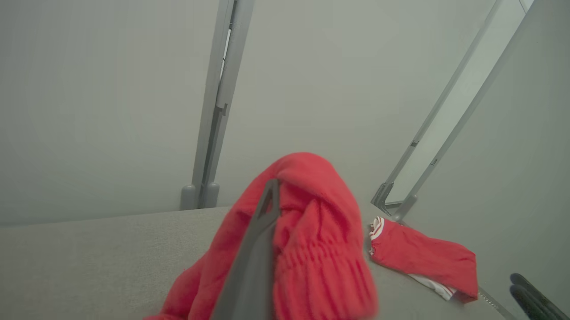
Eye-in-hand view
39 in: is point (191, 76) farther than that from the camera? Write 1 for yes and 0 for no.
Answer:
0
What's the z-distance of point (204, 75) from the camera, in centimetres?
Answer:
about 52.4 cm
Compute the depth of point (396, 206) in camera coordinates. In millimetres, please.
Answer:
about 1226 mm
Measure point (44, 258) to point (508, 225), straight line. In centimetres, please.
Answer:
about 131.8 cm
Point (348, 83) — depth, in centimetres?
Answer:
about 73.6 cm
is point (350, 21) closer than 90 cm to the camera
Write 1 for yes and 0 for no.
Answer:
1
